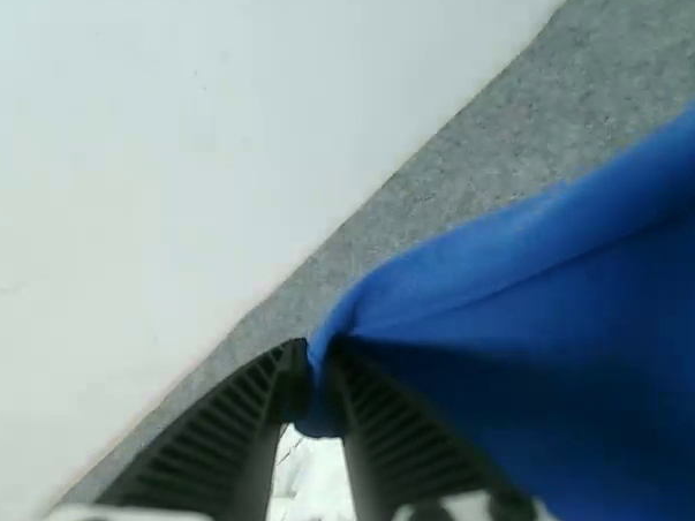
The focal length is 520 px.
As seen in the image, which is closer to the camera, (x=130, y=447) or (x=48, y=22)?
(x=48, y=22)

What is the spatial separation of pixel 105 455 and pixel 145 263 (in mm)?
224

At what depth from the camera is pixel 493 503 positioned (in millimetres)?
76

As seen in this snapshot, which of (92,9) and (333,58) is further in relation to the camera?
(333,58)

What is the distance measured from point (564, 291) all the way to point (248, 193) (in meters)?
0.359

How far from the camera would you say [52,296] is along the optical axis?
0.441m

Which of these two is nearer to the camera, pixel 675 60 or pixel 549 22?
pixel 675 60

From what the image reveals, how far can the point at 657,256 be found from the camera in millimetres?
149

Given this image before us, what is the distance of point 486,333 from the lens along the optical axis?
6.06 inches

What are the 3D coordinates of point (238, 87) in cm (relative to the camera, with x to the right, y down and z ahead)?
(-8.8, -14.0, 42.2)

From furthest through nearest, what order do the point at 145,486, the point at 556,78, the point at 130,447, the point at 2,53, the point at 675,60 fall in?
1. the point at 130,447
2. the point at 556,78
3. the point at 675,60
4. the point at 2,53
5. the point at 145,486

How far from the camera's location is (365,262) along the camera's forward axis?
18.76 inches

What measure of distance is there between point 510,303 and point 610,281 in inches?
1.14

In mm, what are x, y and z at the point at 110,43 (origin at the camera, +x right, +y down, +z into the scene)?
(-170, -156, 375)

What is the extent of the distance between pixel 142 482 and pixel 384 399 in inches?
1.85

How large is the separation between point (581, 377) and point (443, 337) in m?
0.042

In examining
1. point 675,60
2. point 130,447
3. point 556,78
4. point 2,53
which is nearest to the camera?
point 2,53

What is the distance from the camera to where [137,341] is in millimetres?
497

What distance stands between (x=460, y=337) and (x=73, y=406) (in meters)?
0.474

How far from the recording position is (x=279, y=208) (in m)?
0.489

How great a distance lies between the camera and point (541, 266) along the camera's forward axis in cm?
15.3

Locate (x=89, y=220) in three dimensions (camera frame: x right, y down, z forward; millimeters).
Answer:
(-210, -32, 423)

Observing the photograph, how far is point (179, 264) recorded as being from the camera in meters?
0.476
